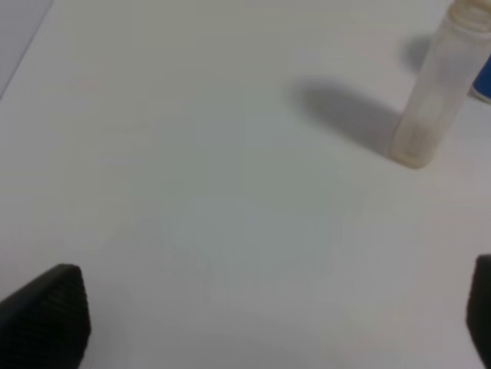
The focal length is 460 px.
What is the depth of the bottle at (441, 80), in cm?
35.6
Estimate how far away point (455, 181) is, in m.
0.432
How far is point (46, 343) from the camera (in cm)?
10.4
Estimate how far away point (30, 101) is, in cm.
46.6
